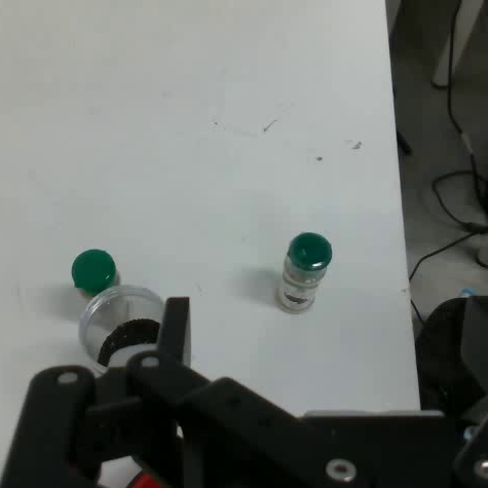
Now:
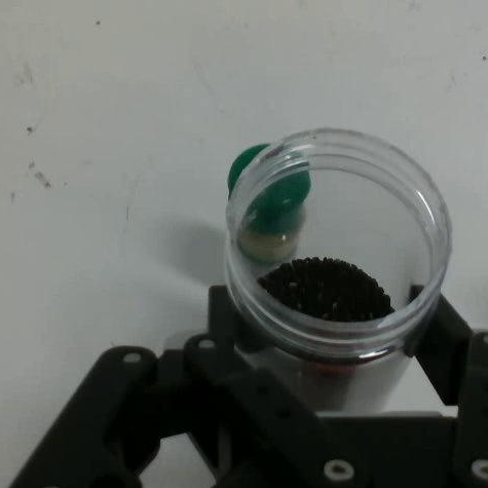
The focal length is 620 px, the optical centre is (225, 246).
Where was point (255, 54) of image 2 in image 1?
[71, 157]
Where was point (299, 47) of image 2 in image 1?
[99, 144]
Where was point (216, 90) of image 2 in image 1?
[52, 191]
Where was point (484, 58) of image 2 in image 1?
[215, 123]
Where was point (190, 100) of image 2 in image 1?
[37, 202]
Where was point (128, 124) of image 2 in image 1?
[1, 231]
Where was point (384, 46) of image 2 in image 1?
[153, 130]
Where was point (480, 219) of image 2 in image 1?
[229, 235]
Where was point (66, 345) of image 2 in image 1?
[7, 384]
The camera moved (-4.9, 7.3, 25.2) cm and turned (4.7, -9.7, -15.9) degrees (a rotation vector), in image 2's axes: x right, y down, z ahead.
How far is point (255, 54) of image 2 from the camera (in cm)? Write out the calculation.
Match in image 1: (71, 157)
Lens distortion: small
Corrected for the turn = (71, 157) rotated by (-4.7, 9.7, 15.9) degrees = (201, 186)
Shift in y = 186 - 54 = 132 px
Pixels from centre = 186 - 246 = -60 px
Depth = (focal length × move down - pixels from centre × move ahead) / shift = (620 × 7.3 - (-60) × 25.2) / 132 = (4526 - (-1512)) / 132 = 6038 / 132 = 45.7 cm
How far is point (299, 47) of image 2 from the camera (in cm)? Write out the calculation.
Match in image 1: (99, 144)
Lens distortion: small
Corrected for the turn = (99, 144) rotated by (-4.7, 9.7, 15.9) degrees = (230, 181)
Shift in y = 181 - 47 = 134 px
Pixels from centre = 181 - 246 = -65 px
Depth = (focal length × move down - pixels from centre × move ahead) / shift = (620 × 7.3 - (-65) × 25.2) / 134 = (4526 - (-1638)) / 134 = 6164 / 134 = 46.0 cm
